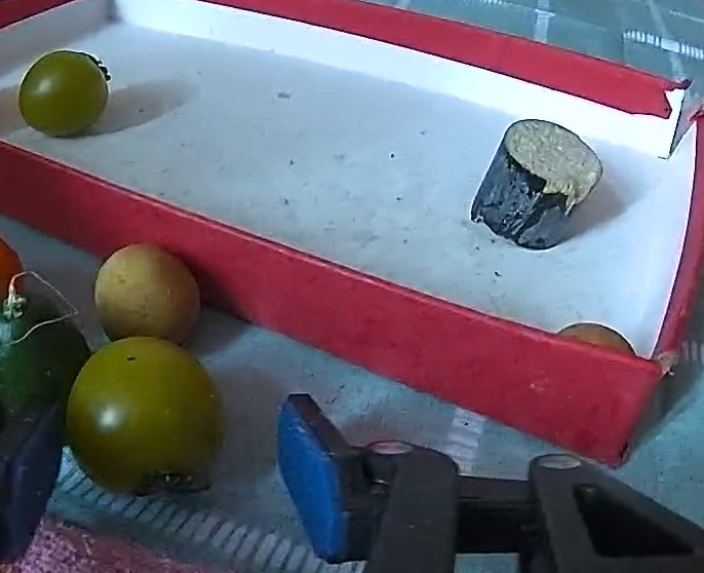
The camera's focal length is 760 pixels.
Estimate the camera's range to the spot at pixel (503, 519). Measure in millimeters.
90 mm.
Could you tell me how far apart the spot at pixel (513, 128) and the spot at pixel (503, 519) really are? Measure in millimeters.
180 mm.
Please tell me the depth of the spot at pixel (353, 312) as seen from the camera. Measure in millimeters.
188 mm.
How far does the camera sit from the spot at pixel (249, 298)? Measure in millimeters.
202 mm.
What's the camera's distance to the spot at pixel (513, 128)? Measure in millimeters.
249 mm.
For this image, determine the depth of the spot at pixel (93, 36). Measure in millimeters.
372 mm.
